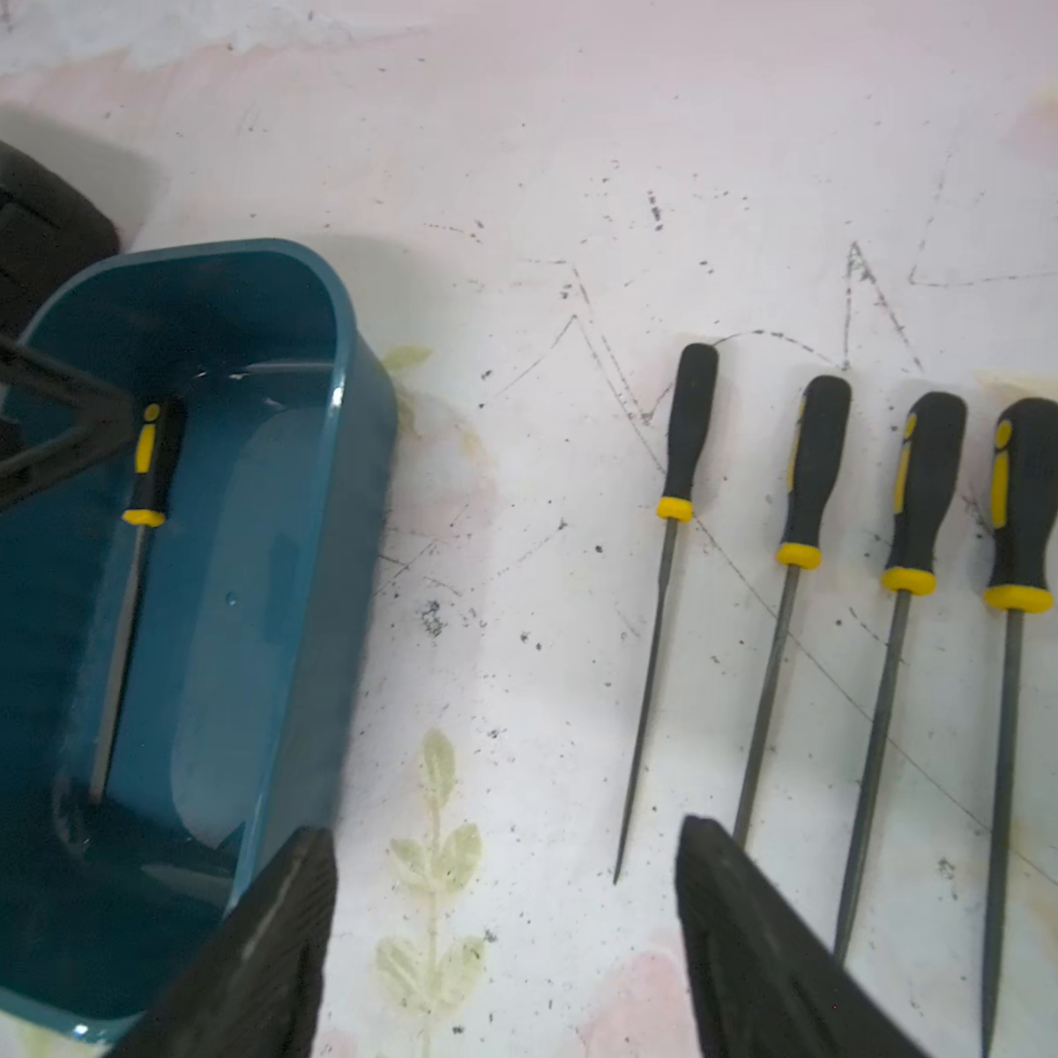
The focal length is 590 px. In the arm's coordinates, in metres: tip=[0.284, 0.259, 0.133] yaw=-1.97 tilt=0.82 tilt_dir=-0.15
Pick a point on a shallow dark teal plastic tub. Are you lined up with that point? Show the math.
Shallow dark teal plastic tub: pixel (46, 901)
Going straight down, the gripper lands at: (590, 792)
Error right in the image ~ -0.205 m
Error up in the image ~ -0.041 m
Image right, in the arm's axes = (cos(yaw), sin(yaw)) = (cos(-1.97), sin(-1.97)) = (-0.389, -0.921)
Image up, in the arm's axes = (-sin(yaw), cos(yaw)) = (0.921, -0.389)
Move = error right * image right + error up * image up = -0.205 * (-0.389, -0.921) + (-0.041) * (0.921, -0.389) = (0.042, 0.205) m
New position = tip + move = (0.284, 0.259) + (0.042, 0.205) = (0.326, 0.464) m
Length of the move = sqrt(0.042**2 + 0.205**2) = 0.209 m
Lined up (within 0.02 m)? 0.209 >= 0.02, so no
